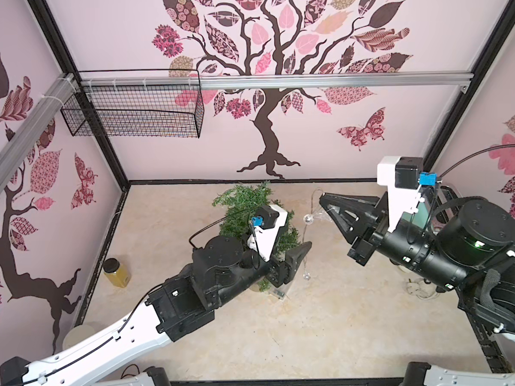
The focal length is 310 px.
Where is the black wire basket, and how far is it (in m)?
(133, 104), 0.971 m
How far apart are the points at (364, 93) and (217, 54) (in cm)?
48.6
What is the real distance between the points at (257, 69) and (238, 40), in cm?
10.0
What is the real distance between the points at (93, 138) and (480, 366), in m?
1.347
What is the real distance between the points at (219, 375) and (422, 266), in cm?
61.6
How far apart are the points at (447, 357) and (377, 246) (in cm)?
66.4
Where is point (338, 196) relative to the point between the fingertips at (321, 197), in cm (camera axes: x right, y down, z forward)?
2.1, -0.1, -1.6
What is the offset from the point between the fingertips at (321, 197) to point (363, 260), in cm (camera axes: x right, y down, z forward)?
4.5, 8.6, -4.8
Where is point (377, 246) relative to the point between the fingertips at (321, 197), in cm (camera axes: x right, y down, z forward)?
5.5, 6.5, -7.2
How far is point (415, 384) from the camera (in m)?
0.654
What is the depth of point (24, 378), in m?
0.400
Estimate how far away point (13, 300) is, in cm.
71.3
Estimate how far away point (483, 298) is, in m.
0.364
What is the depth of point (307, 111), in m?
1.067
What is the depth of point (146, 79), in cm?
93.2
